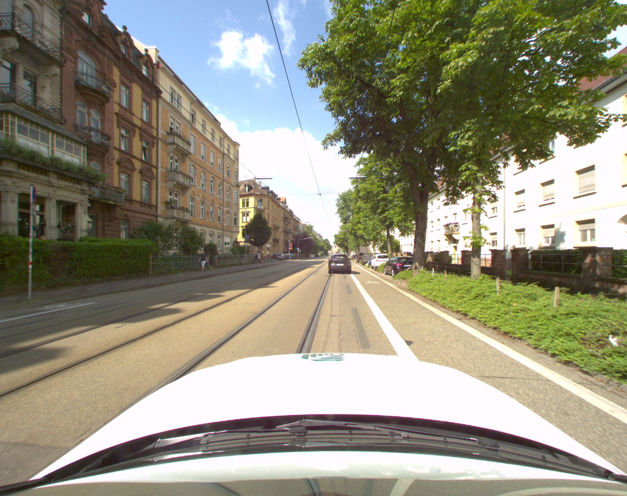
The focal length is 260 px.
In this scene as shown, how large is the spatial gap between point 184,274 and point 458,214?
29949 mm

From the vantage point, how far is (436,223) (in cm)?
3879

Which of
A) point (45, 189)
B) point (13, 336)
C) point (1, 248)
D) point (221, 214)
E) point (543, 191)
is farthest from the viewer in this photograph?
point (221, 214)

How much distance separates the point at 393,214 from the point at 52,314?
64.2 ft

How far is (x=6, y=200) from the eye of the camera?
14536mm

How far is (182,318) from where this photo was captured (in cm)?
626

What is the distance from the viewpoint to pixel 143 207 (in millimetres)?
24559

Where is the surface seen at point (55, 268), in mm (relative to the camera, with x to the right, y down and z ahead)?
(-10847, 854, 11382)

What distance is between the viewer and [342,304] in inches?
311

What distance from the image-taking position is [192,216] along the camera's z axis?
32.4 metres

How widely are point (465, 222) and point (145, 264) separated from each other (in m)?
30.8

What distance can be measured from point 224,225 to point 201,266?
19.3m

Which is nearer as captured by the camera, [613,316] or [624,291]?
[613,316]

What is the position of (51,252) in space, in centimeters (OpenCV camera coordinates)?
(-1066, 19, 1105)

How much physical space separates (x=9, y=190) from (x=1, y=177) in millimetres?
748

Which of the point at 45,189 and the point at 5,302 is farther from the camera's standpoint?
the point at 45,189

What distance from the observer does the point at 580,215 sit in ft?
50.5

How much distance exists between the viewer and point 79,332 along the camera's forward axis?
5.28 metres

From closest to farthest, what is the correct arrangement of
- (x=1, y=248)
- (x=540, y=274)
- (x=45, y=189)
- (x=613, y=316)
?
(x=613, y=316)
(x=1, y=248)
(x=540, y=274)
(x=45, y=189)

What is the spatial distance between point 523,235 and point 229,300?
22.7 m

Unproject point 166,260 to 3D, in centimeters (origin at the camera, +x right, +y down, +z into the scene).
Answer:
(-1155, 103, 2111)

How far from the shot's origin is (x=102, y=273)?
13.4 m

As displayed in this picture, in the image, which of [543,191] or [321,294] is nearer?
[321,294]
